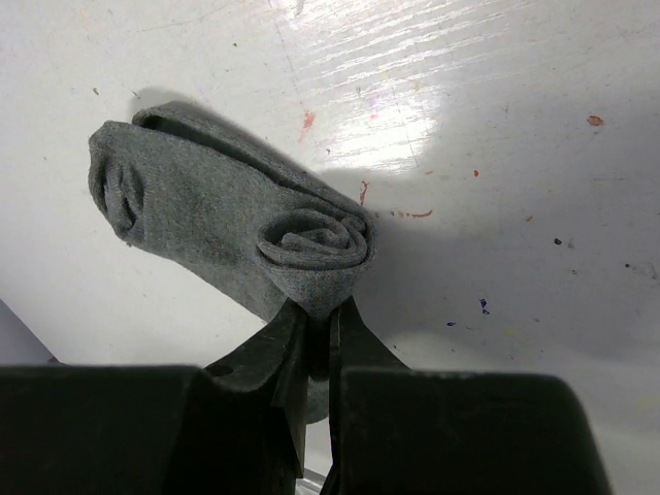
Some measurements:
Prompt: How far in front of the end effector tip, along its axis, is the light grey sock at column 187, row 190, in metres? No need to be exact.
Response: 0.03 m

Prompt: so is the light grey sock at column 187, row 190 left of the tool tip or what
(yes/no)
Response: yes

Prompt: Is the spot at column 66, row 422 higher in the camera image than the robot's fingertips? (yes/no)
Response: no

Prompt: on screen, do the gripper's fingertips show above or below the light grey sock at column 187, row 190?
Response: below

